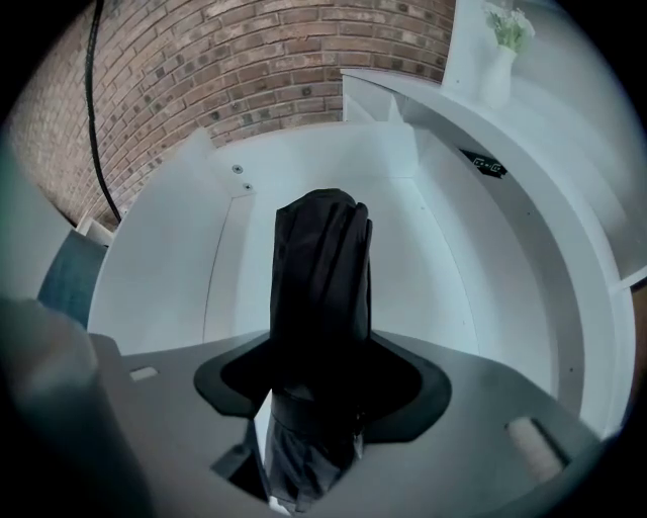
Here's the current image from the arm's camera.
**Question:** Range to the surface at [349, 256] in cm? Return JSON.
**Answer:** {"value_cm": 8.2}

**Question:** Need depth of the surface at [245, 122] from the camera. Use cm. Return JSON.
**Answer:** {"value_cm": 46.9}

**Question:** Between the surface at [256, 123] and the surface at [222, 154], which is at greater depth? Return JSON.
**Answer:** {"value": "surface at [256, 123]"}

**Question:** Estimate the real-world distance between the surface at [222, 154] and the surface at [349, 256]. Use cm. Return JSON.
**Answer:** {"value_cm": 21.4}

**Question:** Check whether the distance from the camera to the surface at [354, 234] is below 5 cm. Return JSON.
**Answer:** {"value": false}

